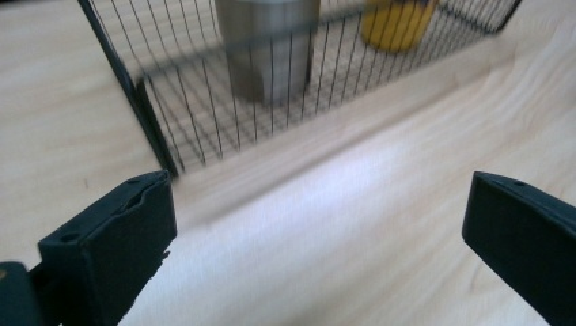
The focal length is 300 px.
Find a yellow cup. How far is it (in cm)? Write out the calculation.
Location: (394, 18)
Edges: (362, 26), (427, 26)
Apparent size = 427 - 362 = 65 px
Physical size ≈ 6.0 cm
Distance = focal length * physical size / apparent size = 300 * 6.0 / 65 = 27.7 cm
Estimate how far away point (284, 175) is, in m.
0.20
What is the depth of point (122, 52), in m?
0.28
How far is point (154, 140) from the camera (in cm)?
15.8
